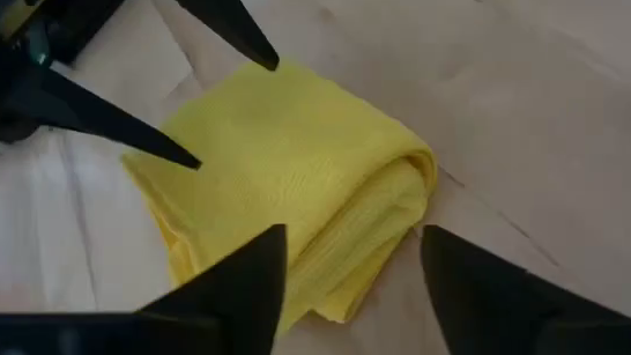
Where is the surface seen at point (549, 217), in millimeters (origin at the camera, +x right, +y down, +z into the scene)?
(83, 14, 129)

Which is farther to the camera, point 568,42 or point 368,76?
point 368,76

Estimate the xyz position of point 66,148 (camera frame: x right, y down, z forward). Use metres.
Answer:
(-0.216, -0.025, 0.329)

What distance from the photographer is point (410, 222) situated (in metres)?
0.146

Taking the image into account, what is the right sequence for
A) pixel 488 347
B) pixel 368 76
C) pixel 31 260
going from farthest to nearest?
pixel 31 260
pixel 368 76
pixel 488 347

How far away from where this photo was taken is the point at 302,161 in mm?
143

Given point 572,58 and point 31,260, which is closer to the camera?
point 572,58

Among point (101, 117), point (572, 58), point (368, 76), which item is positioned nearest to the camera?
point (101, 117)

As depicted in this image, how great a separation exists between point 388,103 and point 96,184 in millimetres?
231

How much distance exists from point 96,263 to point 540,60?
11.08 inches

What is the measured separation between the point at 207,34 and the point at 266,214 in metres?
0.190

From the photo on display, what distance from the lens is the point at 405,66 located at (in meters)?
0.181

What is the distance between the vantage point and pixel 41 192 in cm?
32.6

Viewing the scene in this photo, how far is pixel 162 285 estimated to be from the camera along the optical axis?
21.6 cm

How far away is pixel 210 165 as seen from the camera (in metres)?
0.163

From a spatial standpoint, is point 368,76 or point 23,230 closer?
point 368,76

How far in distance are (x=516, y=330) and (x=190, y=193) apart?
0.134 meters

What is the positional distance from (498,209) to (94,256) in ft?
0.833

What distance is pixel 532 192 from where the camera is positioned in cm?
13.5

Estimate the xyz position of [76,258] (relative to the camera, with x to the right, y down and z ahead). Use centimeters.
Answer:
(-16.8, 5.7, 26.7)

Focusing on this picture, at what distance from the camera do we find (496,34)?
0.162m

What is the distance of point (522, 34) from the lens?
0.513 feet

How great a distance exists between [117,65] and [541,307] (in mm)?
364
